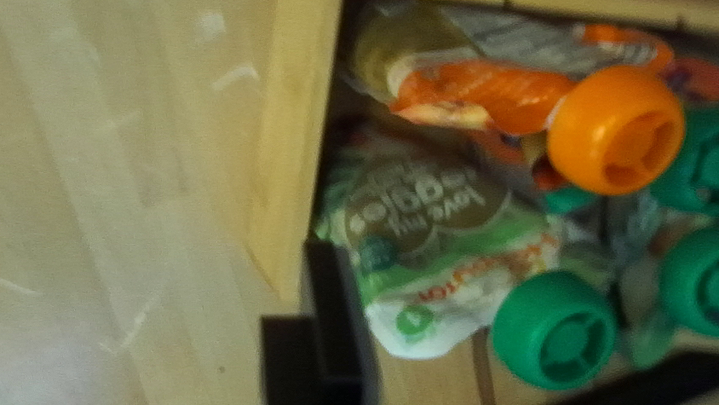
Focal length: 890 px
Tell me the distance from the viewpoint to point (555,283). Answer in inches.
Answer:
around 9.7 in
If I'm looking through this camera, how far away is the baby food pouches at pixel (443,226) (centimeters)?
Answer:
around 30.9 cm
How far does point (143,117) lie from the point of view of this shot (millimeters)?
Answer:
around 359 mm
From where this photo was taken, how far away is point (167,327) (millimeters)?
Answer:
around 393 mm
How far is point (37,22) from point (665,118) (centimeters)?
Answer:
around 22.3 cm
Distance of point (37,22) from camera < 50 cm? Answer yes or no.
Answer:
yes
